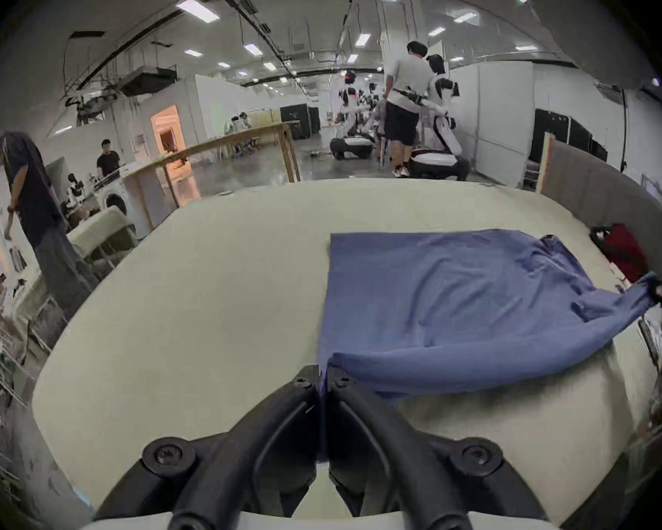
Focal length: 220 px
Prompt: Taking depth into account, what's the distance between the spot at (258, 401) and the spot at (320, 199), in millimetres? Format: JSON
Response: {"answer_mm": 638}

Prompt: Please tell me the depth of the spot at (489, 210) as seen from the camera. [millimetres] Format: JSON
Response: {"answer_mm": 600}

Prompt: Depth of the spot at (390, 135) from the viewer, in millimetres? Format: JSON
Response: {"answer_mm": 2137}

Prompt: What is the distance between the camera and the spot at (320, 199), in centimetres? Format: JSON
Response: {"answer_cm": 71.8}

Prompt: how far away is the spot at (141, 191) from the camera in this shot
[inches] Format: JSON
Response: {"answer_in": 60.7}

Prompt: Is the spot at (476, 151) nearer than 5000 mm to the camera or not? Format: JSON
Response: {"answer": true}

